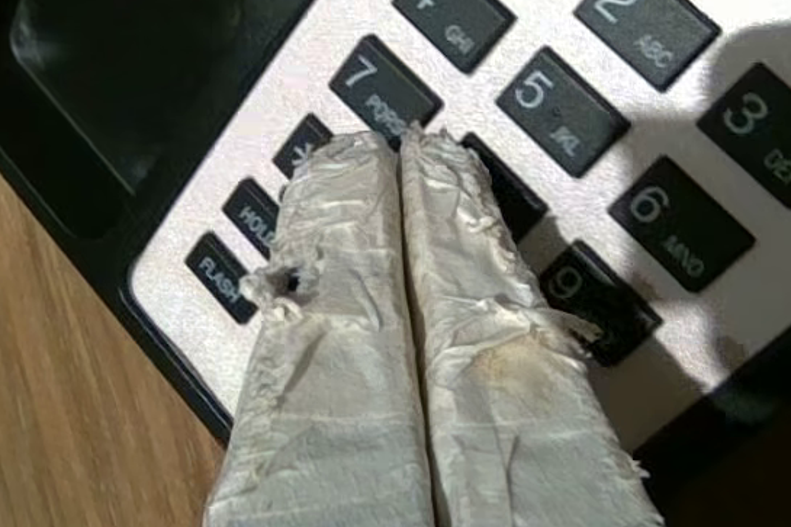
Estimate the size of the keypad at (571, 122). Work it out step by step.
Real span ~ 1.5 cm
Edge pixels: (518, 73), (603, 152)
Span in pixels = sqrt((603 - 518)**2 + (152 - 73)**2) = 116 px
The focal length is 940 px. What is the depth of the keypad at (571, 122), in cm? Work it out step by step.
Distance from the camera = focal length * real span / span in pixels = 940 * 1.5 / 116 = 12.2 cm
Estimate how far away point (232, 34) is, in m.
0.148
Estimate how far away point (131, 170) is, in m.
0.169
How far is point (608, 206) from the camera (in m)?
0.119
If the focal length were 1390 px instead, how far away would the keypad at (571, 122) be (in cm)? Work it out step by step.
Distance from the camera = focal length * real span / span in pixels = 1390 * 1.5 / 116 = 18.0 cm
